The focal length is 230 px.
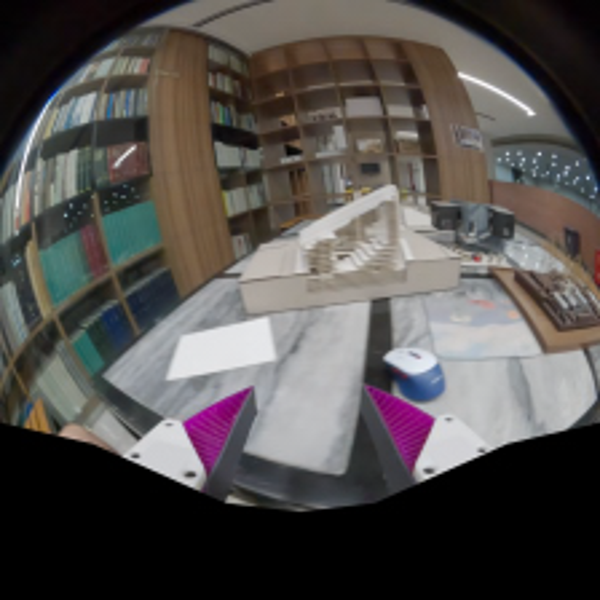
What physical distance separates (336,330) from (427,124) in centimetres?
333.2

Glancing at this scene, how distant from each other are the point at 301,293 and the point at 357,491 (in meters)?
0.418

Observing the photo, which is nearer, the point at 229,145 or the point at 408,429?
the point at 408,429

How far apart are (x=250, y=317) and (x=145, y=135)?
5.413 ft

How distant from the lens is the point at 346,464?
0.689 feet

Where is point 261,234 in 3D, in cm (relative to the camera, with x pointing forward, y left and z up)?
(313.3, 54.4, 89.9)

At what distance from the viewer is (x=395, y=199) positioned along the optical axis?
453 mm

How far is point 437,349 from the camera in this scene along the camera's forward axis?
1.152ft

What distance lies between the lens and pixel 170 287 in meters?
1.446

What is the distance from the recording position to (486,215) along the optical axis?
0.597m

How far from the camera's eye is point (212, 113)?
1.635 m

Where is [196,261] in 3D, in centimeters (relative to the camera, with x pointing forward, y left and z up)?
(171.7, 82.1, 30.3)

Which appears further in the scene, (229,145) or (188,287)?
(229,145)

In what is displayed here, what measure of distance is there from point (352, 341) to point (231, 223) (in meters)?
2.405

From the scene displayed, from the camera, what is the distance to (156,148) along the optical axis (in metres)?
1.156

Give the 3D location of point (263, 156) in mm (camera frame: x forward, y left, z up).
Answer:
(2730, 497, 1934)

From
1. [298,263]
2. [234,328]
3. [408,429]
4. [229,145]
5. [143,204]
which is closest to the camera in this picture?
[408,429]

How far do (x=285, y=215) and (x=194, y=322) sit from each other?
11.091 feet

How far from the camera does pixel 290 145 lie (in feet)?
11.471

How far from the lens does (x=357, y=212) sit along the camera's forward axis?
1.587 feet

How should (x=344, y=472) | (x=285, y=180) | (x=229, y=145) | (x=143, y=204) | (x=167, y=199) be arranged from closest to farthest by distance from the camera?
(x=344, y=472)
(x=143, y=204)
(x=167, y=199)
(x=229, y=145)
(x=285, y=180)

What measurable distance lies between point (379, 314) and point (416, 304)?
0.103m
